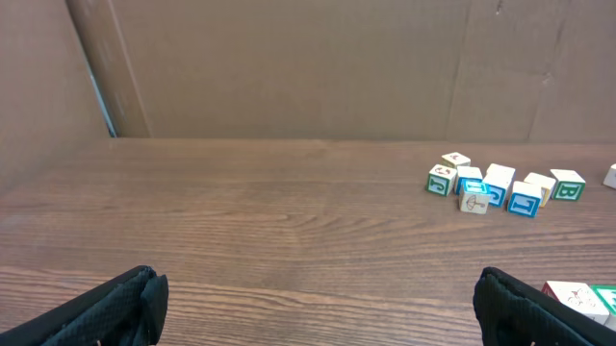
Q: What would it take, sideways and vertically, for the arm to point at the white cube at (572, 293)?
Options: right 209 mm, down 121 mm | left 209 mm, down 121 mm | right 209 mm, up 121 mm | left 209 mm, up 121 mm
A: right 209 mm, down 121 mm
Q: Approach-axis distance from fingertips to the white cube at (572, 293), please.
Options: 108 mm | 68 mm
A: 108 mm
